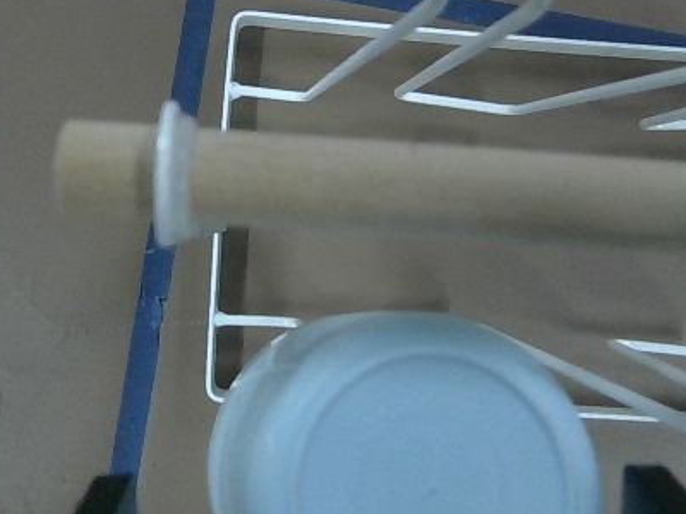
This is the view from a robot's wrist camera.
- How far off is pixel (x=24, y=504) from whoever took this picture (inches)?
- Close to 10.7 inches.
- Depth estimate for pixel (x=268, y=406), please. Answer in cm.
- 13.0 centimeters, roughly.
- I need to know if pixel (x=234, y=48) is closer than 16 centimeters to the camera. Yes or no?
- No.
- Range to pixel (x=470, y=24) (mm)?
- That's 277 millimeters.
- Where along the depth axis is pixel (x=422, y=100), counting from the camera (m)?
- Roughly 0.277 meters.
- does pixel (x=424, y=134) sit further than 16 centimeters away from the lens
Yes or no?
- Yes.
